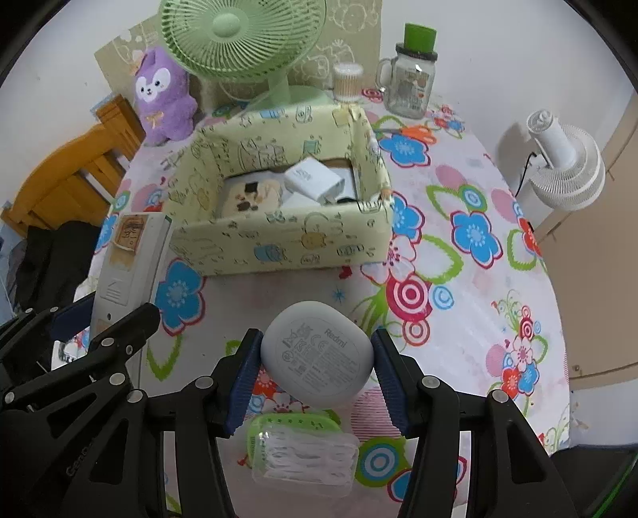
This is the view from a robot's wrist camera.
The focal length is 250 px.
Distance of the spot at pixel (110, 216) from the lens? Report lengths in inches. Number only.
12.8
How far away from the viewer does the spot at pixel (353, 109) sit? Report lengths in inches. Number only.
8.9
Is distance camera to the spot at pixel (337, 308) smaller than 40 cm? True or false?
true
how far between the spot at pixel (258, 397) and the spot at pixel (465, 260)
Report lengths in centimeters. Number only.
27.1
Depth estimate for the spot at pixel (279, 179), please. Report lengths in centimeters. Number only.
30.3
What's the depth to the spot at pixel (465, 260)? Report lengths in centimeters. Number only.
25.2
